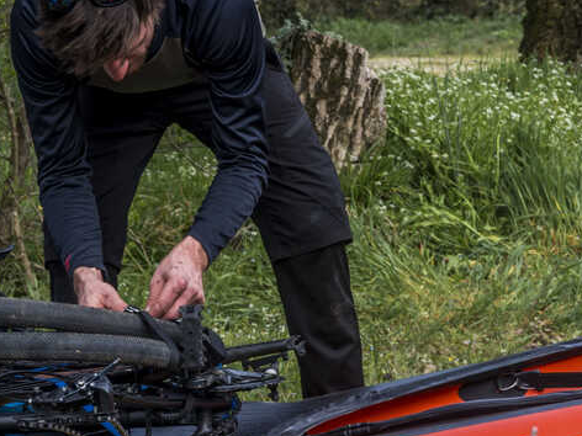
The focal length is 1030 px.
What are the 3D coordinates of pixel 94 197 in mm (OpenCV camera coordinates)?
(-557, -57, 2918)

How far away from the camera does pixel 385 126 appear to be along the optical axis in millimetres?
5781

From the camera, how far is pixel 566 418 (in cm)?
225

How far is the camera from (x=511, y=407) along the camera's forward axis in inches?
92.6

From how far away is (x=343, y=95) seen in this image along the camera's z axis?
18.7ft

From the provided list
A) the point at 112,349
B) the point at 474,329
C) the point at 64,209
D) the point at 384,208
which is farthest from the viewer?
the point at 384,208

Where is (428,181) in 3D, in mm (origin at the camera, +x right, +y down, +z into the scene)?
(726, -192, 5458)

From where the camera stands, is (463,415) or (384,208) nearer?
(463,415)

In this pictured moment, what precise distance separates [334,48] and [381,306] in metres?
1.83

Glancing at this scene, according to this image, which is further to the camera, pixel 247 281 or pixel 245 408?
pixel 247 281

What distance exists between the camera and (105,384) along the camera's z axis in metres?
2.05

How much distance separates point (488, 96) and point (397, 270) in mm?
1855

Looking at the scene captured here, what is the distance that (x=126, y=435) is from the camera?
2.17m

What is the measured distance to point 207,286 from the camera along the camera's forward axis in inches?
192

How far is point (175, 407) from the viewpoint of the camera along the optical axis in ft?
7.50

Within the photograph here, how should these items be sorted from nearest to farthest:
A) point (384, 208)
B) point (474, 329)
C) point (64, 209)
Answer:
point (64, 209)
point (474, 329)
point (384, 208)

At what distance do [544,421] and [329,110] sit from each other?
3616 millimetres

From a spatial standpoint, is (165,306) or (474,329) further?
(474,329)

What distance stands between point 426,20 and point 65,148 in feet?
78.2

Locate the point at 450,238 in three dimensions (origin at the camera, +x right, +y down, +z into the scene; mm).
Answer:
(785, 100, 5072)

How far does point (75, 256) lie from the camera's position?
2658mm

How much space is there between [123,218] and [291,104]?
0.64 metres

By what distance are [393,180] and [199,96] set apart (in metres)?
2.47
